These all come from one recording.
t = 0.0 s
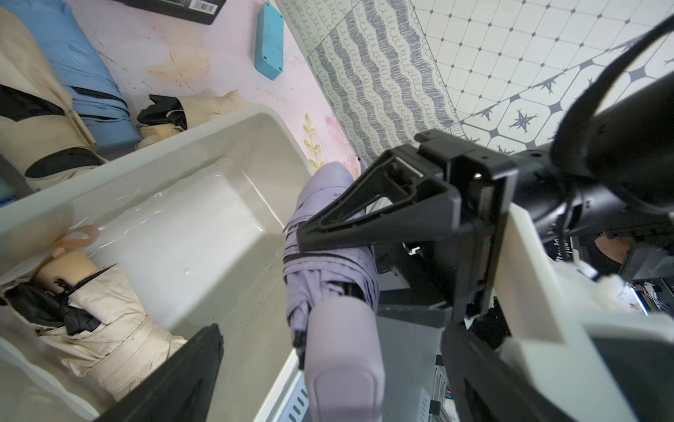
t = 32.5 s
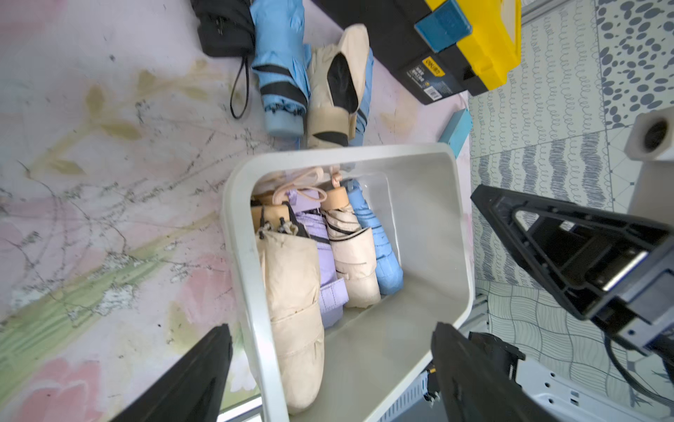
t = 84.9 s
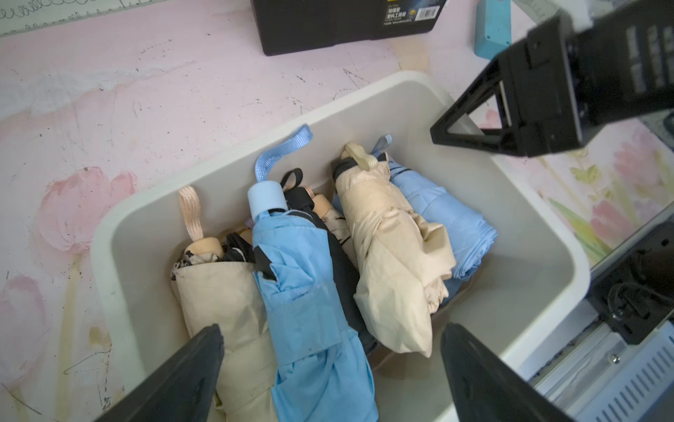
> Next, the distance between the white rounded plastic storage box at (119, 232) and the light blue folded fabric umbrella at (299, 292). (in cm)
12.5 cm
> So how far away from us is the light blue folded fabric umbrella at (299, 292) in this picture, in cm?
15.1 cm
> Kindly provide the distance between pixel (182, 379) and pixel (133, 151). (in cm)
37.0 cm
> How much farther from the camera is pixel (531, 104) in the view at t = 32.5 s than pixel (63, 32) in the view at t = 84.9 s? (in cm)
25.1 cm
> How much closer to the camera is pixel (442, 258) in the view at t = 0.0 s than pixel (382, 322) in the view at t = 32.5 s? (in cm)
17.2 cm
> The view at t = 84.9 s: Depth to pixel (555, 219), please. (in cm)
17.5 cm
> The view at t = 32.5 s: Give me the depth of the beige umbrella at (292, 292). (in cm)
18.7 cm
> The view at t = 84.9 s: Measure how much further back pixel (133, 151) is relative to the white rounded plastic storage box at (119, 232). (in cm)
17.7 cm
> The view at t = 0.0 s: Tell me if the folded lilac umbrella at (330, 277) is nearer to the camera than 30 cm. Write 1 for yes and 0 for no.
1
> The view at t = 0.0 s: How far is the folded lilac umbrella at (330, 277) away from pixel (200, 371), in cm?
5.8 cm
